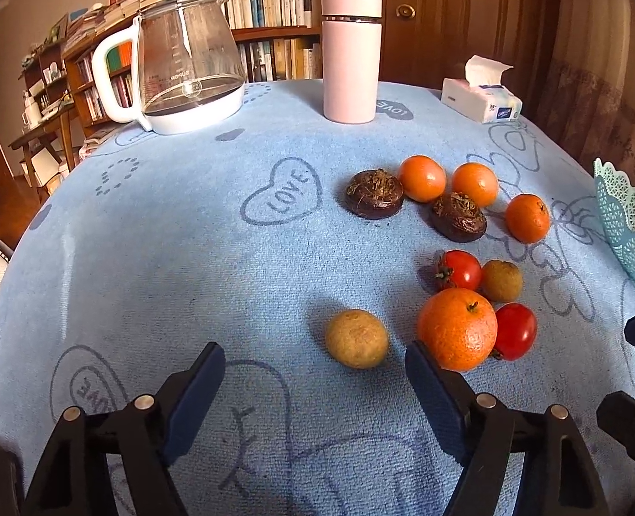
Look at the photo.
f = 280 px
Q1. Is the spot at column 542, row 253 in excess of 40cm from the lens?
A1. No.

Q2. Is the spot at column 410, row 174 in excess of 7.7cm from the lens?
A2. Yes.

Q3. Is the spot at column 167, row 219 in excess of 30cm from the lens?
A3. No.

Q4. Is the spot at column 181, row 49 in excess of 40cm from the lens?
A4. No.

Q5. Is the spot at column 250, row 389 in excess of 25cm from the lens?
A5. No.

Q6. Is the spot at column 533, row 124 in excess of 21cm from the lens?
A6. Yes.

